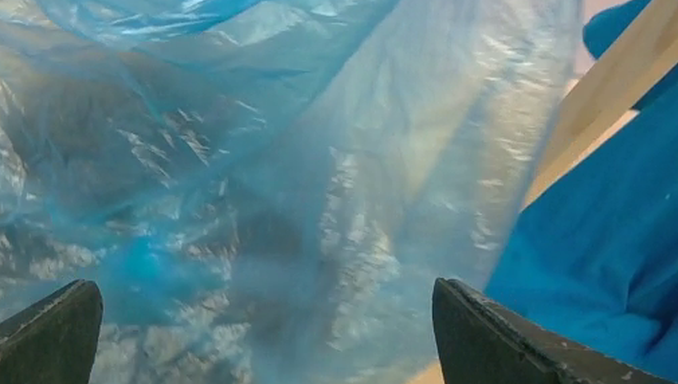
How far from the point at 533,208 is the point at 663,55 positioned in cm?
38.5

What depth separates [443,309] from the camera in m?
0.143

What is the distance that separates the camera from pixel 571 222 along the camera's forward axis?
2.059ft

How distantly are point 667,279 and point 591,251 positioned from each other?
7.4cm

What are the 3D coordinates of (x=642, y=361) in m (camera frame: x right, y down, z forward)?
(0.320, 0.182, 0.652)

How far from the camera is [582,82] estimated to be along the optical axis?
300 mm

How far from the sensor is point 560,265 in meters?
0.658

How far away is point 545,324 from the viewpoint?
59.7cm

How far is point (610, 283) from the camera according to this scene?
25.60 inches

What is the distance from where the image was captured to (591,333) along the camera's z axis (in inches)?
24.62

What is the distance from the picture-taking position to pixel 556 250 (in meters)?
0.652

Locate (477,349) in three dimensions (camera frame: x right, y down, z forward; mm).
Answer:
(28, 32, 121)

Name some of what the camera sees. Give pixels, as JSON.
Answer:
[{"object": "bag", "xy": [184, 161]}]
